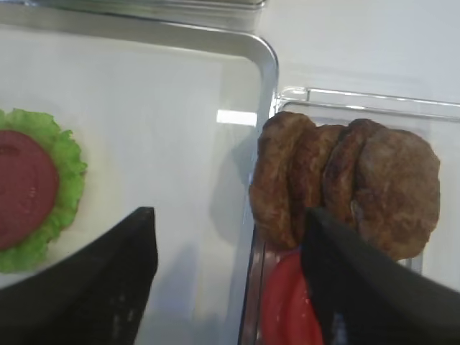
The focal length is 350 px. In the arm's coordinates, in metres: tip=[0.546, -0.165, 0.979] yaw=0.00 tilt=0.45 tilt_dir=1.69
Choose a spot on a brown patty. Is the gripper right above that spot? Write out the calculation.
Brown patty: at (317, 141)
Where the gripper would land: (240, 208)
Error right in the picture ≈ 0.049 m
Error up in the picture ≈ 0.044 m
Picture right, in the arm's axes = (cos(yaw), sin(yaw)) = (cos(0.00), sin(0.00)) = (1.000, 0.000)
Picture up, in the arm's axes = (-sin(yaw), cos(yaw)) = (0.000, 1.000)
Move = error right × picture right + error up × picture up = 0.049 × (1.000, 0.000) + 0.044 × (0.000, 1.000) = (0.049, 0.044) m
Goal = tip + move = (0.546, -0.165) + (0.049, 0.044) = (0.595, -0.121) m
Distance to move = √(0.049² + 0.044²) = 0.066 m
Lined up (within 0.02 m)? 0.066 ≥ 0.02, so no
